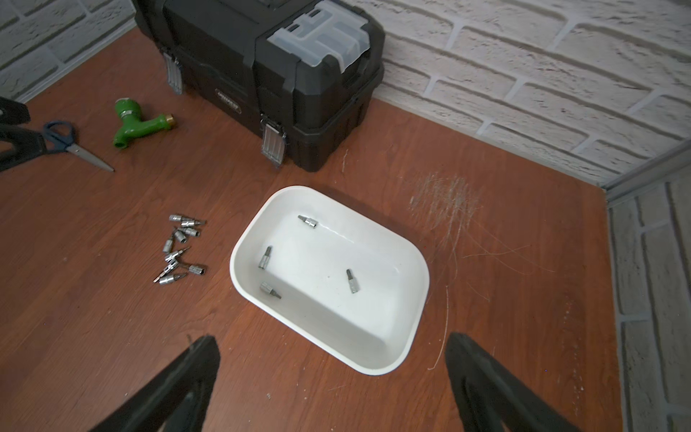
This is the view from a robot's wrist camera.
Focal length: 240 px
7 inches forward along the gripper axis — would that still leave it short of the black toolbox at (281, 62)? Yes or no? yes
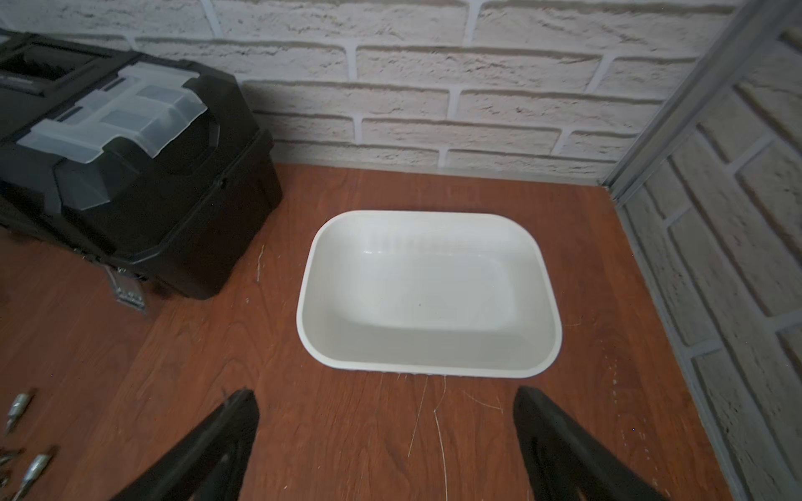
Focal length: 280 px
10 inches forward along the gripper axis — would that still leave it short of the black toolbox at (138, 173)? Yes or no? no
